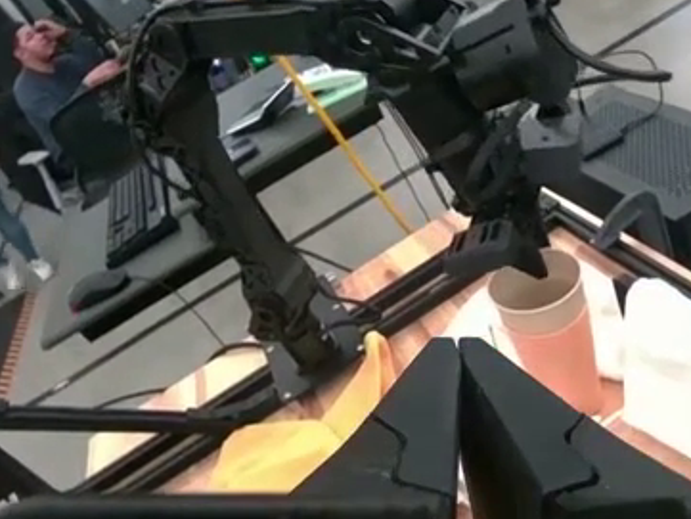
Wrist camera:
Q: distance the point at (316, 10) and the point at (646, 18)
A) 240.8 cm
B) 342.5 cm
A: B) 342.5 cm
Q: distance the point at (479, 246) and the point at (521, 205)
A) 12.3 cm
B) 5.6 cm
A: B) 5.6 cm
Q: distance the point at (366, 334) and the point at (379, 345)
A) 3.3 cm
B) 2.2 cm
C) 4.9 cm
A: C) 4.9 cm
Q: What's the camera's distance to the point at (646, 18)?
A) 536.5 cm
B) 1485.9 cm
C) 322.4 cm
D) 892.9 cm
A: C) 322.4 cm
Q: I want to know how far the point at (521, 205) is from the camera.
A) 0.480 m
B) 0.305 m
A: A) 0.480 m
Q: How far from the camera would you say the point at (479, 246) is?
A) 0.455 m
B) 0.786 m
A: A) 0.455 m
